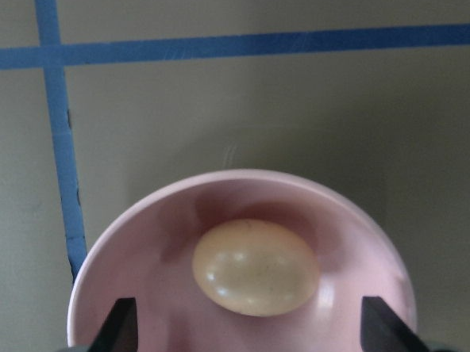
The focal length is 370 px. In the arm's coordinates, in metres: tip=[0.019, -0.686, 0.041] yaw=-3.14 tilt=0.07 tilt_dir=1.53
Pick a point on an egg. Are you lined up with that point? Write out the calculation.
Egg: pixel (253, 265)
Where the gripper would land: (246, 304)
Error right in the picture ≈ 0.003 m
Error up in the picture ≈ 0.018 m
Picture right, in the arm's axes = (cos(yaw), sin(yaw)) = (cos(-3.14), sin(-3.14)) = (-1.000, -0.002)
Picture up, in the arm's axes = (-sin(yaw), cos(yaw)) = (0.002, -1.000)
Move = error right × picture right + error up × picture up = 0.003 × (-1.000, -0.002) + 0.018 × (0.002, -1.000) = (-0.003, -0.018) m
New position = tip + move = (0.019, -0.686) + (-0.003, -0.018) = (0.016, -0.704) m
Distance to move = √((-0.003)² + (-0.018)²) = 0.018 m
Lined up (within 0.02 m)? 0.018 < 0.02, so yes
